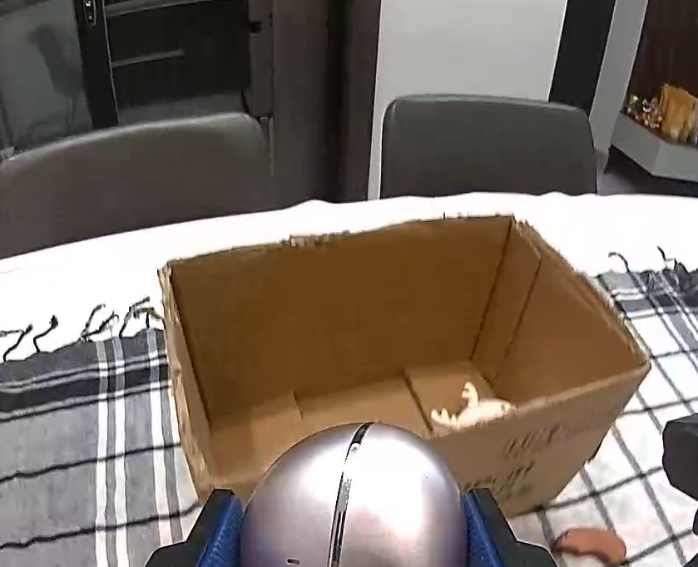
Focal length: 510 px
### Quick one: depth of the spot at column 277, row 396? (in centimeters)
Roughly 36.9 cm.

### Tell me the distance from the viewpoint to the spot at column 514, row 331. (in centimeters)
Roughly 35.6 cm.

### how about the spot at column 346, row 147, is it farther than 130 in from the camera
Nope.

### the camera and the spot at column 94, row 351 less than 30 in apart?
Yep.

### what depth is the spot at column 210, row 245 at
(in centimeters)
Roughly 56.0 cm.

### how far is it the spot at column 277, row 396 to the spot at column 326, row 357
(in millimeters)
Roughly 49 mm.

